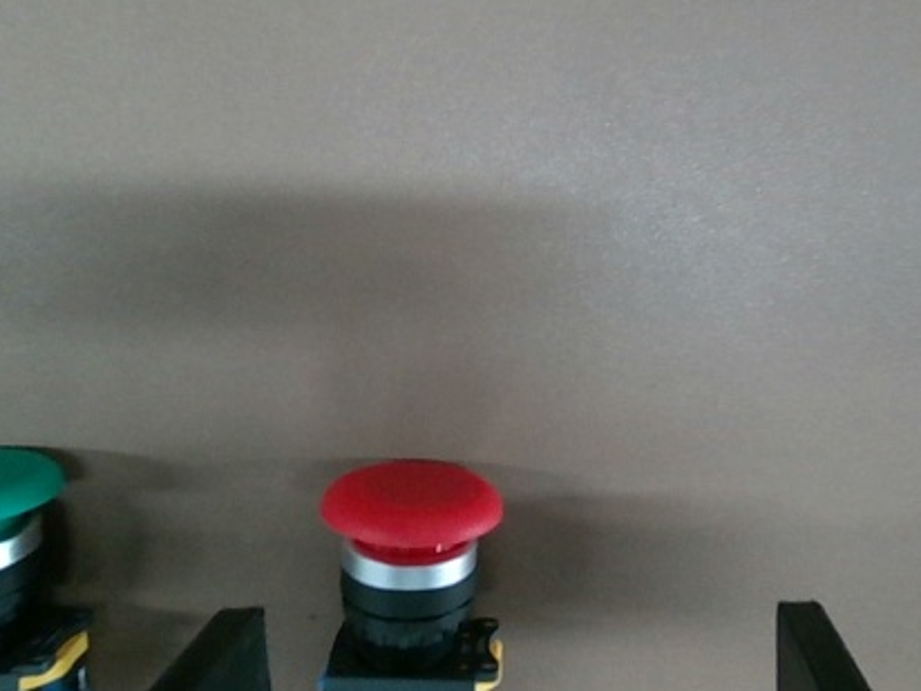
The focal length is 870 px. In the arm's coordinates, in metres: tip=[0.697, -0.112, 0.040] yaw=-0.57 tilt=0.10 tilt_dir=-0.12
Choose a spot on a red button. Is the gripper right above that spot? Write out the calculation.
Red button: at (419, 513)
Spot straight below the gripper: (515, 535)
Offset right in the picture ~ -0.021 m
Offset up in the picture ~ 0.015 m
Picture right, in the arm's axes = (cos(yaw), sin(yaw)) = (cos(-0.57), sin(-0.57)) = (0.842, -0.540)
Picture up, in the arm's axes = (-sin(yaw), cos(yaw)) = (0.540, 0.842)
Move = offset right * picture right + offset up * picture up = -0.021 * (0.842, -0.540) + 0.015 * (0.540, 0.842) = (-0.010, 0.024) m
New position = tip + move = (0.697, -0.112) + (-0.010, 0.024) = (0.687, -0.088) m
Distance to move = sqrt((-0.010)**2 + 0.024**2) = 0.026 m
Lined up (within 0.02 m)? 0.026 >= 0.02, so no
